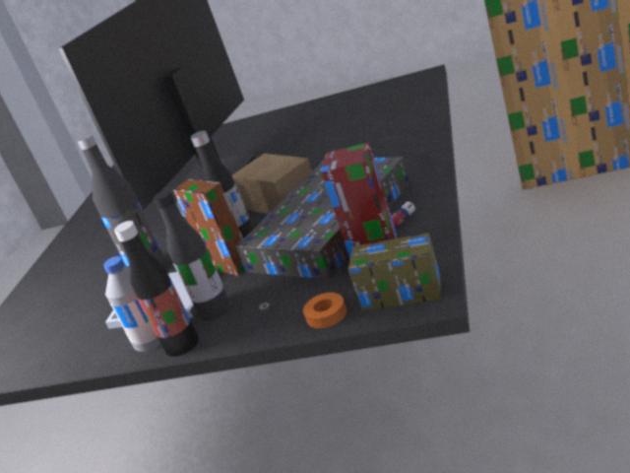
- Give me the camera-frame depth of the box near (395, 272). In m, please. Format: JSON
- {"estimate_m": 1.09}
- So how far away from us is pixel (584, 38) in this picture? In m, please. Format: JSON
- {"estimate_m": 2.30}
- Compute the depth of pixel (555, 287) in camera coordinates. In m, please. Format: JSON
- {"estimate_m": 2.08}
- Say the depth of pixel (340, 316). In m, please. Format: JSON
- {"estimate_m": 1.13}
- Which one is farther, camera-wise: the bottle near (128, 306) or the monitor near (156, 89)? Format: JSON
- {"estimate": "monitor"}
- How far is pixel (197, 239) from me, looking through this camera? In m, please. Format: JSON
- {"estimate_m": 1.19}
